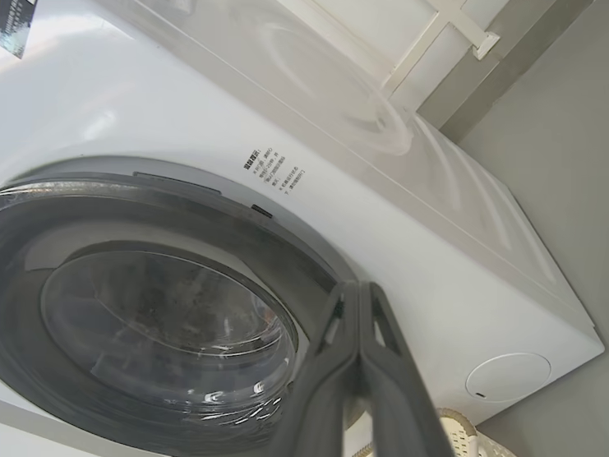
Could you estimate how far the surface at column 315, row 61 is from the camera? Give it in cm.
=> Close to 49.8 centimetres.
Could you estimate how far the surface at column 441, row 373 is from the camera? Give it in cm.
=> Close to 45.2 centimetres.
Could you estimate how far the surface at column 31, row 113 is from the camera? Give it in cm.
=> Close to 33.0 centimetres.
